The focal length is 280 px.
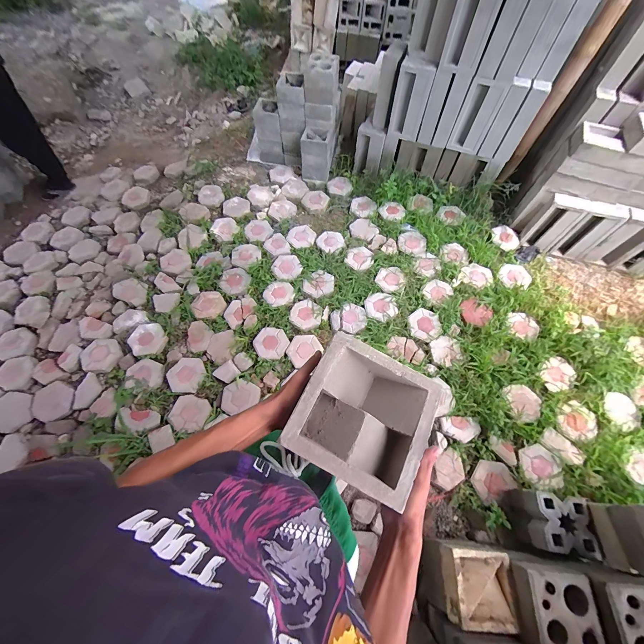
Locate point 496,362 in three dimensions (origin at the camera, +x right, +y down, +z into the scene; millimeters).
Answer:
(950, 219, 1529)

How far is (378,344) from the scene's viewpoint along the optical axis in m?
1.627

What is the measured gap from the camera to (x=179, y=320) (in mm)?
1669

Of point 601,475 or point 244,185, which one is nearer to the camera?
point 601,475

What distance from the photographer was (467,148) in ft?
5.854

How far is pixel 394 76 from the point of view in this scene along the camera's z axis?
1646mm

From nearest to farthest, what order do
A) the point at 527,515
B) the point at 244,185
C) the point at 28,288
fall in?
the point at 527,515, the point at 28,288, the point at 244,185

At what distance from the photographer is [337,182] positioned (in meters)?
2.174

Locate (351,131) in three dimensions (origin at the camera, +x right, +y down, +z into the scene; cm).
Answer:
(24.4, -159.6, 234.7)

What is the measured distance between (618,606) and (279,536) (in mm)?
1197

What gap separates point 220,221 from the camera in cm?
199.1

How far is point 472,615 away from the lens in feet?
2.882

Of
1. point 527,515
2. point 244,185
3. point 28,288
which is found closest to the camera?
point 527,515

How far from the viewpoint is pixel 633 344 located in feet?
4.825

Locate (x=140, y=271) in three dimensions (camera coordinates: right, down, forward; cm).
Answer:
(-112.6, -31.7, 174.4)

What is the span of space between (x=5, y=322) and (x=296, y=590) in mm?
2157

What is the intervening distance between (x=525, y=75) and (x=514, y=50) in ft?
0.455

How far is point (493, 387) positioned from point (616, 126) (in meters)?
1.463

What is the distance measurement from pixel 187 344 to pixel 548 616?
1.810 m

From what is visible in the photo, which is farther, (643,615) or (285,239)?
(285,239)

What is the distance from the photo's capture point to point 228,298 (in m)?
1.742

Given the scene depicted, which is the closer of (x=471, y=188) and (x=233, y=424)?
(x=233, y=424)

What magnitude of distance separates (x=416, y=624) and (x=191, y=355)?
1.532 m
